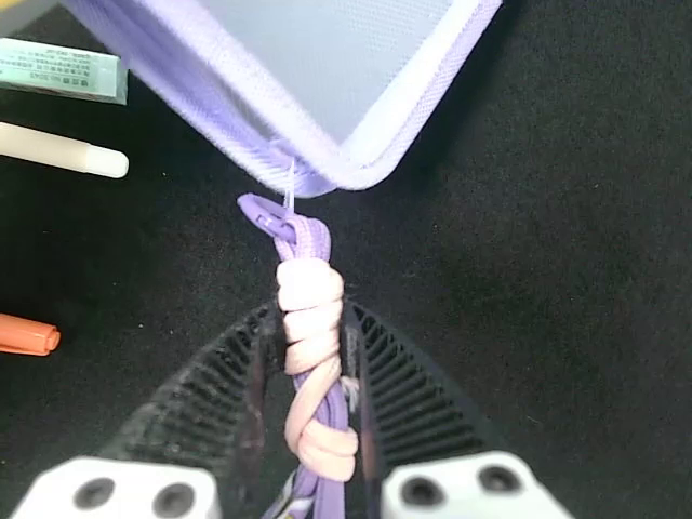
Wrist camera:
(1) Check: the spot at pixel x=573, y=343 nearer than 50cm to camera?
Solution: Yes.
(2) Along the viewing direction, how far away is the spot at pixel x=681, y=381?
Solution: About 25.8cm.
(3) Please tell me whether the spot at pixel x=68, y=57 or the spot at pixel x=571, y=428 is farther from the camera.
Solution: The spot at pixel x=571, y=428.
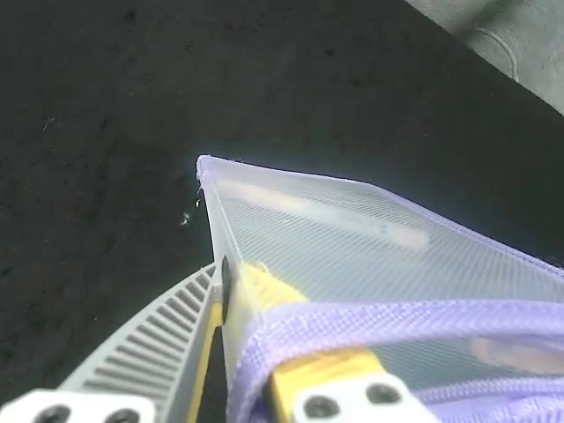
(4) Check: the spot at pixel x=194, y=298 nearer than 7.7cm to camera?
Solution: No.
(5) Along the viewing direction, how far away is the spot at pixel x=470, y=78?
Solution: About 34.0cm.
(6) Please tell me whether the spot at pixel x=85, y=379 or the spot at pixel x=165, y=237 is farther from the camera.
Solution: The spot at pixel x=165, y=237.
